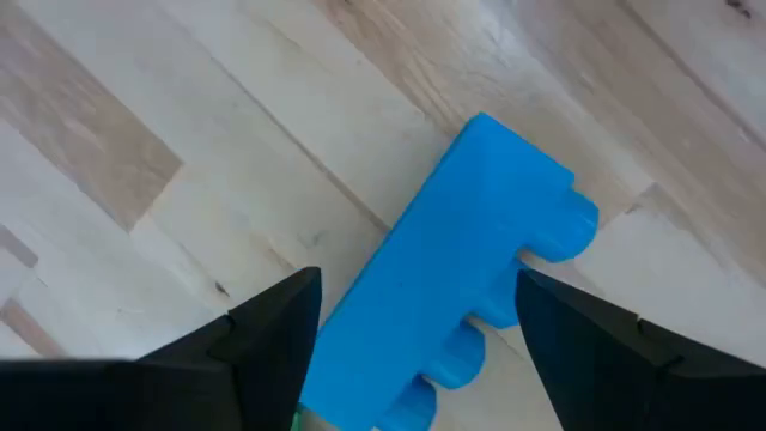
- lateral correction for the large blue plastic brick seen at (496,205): right
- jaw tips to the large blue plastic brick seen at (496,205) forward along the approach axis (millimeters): 27
